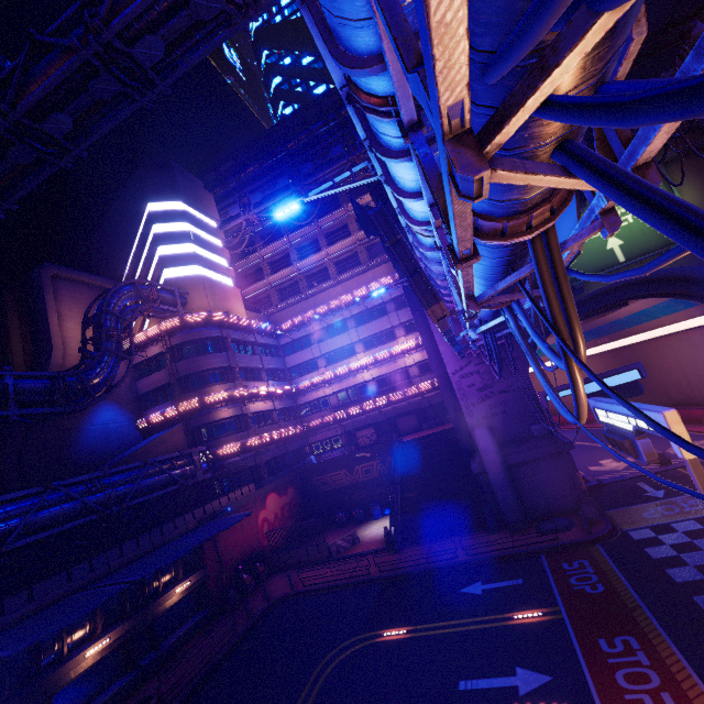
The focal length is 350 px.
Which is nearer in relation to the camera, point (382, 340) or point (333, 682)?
point (333, 682)

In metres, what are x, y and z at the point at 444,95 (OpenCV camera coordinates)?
(0.54, -1.50, 2.06)

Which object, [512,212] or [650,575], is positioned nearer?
[512,212]

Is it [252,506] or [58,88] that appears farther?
[252,506]

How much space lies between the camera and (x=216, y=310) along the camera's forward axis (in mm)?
35438

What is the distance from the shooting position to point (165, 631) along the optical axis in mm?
20172

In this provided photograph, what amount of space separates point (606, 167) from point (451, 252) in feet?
7.68

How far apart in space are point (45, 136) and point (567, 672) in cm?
2693

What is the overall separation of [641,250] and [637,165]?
72.2ft

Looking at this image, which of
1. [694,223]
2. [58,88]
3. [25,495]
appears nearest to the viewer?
[694,223]

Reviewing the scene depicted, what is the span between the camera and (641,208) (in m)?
2.31

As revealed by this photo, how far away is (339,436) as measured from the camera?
134ft

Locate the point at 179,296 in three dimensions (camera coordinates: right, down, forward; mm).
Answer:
(-16384, -5287, 33500)

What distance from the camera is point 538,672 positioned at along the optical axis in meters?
11.2

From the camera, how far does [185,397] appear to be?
102 ft

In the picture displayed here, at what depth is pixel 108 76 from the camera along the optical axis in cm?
1298

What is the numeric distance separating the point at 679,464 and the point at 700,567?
12284mm

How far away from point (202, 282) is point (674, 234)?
37.7 meters

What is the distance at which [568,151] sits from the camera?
3047 mm

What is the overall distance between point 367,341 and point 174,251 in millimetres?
22338

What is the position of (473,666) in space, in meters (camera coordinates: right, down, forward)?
(4.24, 10.94, 12.27)

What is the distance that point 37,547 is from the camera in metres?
16.8

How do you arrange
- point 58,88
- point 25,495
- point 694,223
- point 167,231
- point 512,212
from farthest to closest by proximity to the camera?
point 167,231
point 25,495
point 58,88
point 512,212
point 694,223
